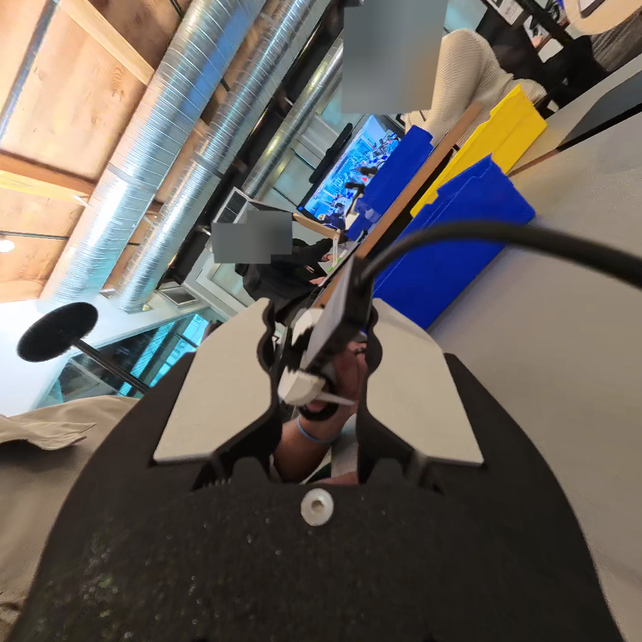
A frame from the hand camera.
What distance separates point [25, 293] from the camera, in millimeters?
Roughly 2786 millimeters from the viewpoint.
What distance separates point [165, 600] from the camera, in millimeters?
Roughly 39 millimeters from the viewpoint.
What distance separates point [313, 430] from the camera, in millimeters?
Roughly 360 millimeters from the viewpoint.
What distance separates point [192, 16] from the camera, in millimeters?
Roughly 2142 millimeters from the viewpoint.
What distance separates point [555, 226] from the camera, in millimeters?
Roughly 309 millimeters from the viewpoint.
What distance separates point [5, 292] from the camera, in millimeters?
Roughly 2619 millimeters from the viewpoint.
